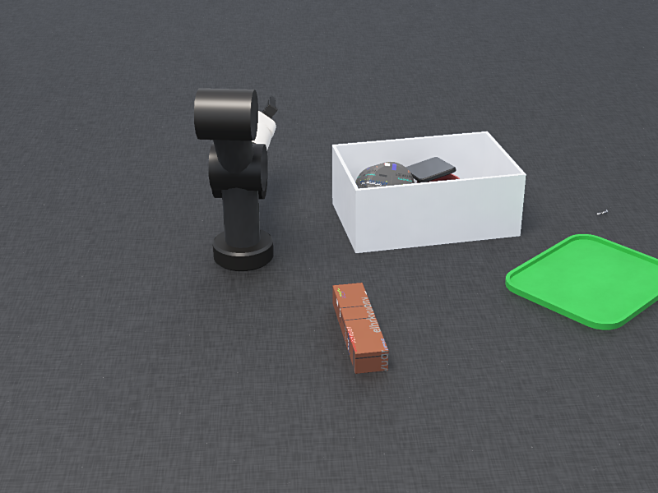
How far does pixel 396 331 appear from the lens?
1.54 metres

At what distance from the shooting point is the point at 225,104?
150.6 cm

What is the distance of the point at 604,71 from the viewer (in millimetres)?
2581

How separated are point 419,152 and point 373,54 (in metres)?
0.88

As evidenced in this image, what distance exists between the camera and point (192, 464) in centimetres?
127.7

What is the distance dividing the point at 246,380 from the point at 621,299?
0.61 meters

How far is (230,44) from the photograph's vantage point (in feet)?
9.21

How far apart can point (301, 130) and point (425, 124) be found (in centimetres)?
27.9

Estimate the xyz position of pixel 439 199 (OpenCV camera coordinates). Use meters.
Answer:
(0.189, -0.081, 1.738)

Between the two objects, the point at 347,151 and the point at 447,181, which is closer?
the point at 447,181

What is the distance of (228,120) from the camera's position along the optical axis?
1507 mm

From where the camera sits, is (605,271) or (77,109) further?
(77,109)

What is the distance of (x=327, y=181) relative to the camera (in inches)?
79.23

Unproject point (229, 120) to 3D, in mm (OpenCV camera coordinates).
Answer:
(-148, -187, 1507)

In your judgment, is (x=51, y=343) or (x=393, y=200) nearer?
(x=51, y=343)

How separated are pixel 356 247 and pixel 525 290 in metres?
0.30

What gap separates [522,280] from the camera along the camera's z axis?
166.3 centimetres

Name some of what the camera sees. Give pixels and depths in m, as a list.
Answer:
- box (360, 329): 1.481 m
